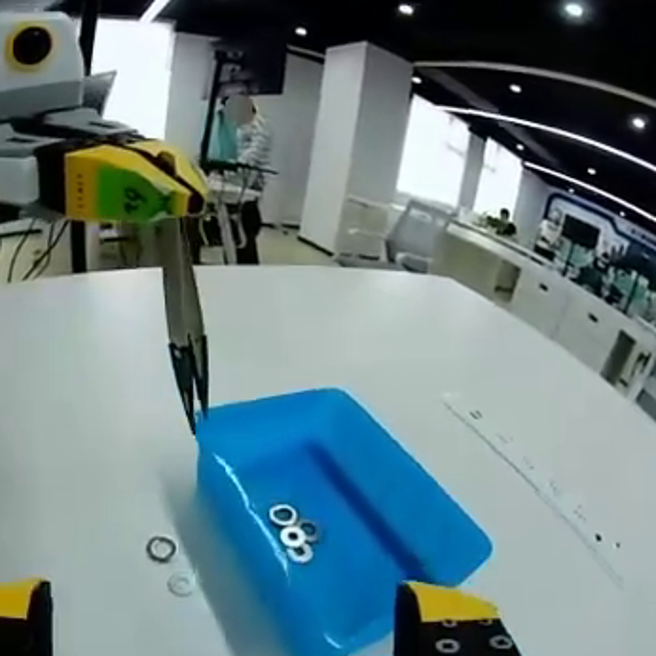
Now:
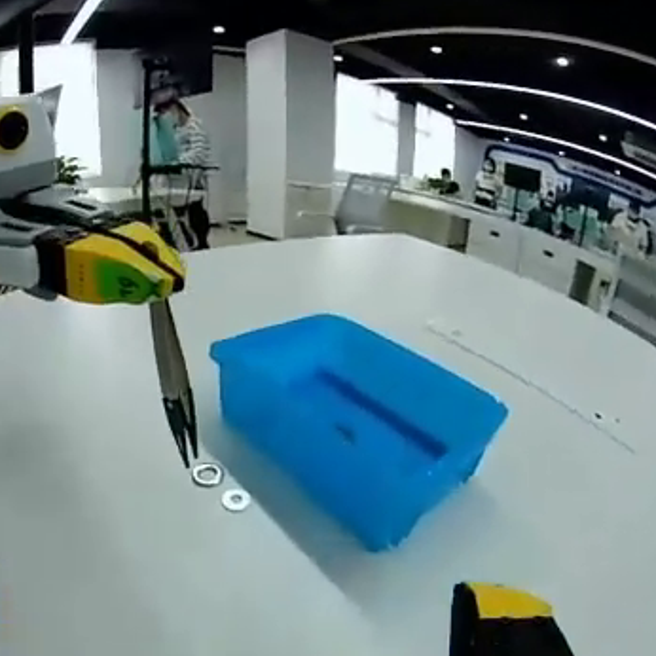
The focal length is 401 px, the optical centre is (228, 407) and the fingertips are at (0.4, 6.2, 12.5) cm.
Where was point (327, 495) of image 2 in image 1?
[273, 604]
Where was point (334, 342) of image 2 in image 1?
[330, 418]
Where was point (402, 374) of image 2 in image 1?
[393, 474]
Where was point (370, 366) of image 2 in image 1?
[363, 455]
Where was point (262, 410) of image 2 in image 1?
[230, 500]
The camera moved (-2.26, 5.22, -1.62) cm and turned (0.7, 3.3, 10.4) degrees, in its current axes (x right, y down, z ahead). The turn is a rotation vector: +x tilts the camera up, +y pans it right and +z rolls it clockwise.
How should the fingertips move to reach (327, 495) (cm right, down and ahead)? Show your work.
Match in image 1: (273, 604)
Lens distortion: too large to triangulate
Depth by eye ~ 20.8 cm
Right of the camera ~ 5.3 cm
Down from the camera ~ 4.7 cm
From the fingertips = (right, down, depth) - fingertips = (5.3, 4.7, 20.8) - (0.4, 6.2, 12.5) = (4.9, -1.5, 8.3) cm
Would the fingertips close on that exact spot? no
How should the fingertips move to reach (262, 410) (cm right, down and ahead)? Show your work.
Match in image 1: (230, 500)
Lens distortion: small
Corrected for the turn = (230, 500) rotated by (-0.7, -3.3, -10.4) degrees = (224, 505)
Shift in y = 505 - 410 = 95 px
Pixels from centre = 505 - 407 = 98 px
Depth = (focal length * move down - pixels from centre * move ahead) / shift = (401 * 5.22 - 98 * (-1.62)) / 95 = (2093.22 - (-158.76)) / 95 = 2251.98 / 95 = 23.7 cm
Right of the camera = (x - centre x) * depth / focal length = (262 - 228) * 23.7 / 401 = 2.0 cm
Down from the camera = (y - centre y) * depth / focal length = (410 - 407) * 23.7 / 401 = 0.2 cm
From the fingertips = (right, down, depth) - fingertips = (2.0, 0.2, 23.7) - (0.4, 6.2, 12.5) = (1.6, -6.0, 11.2) cm
Would the fingertips close on that exact spot? no
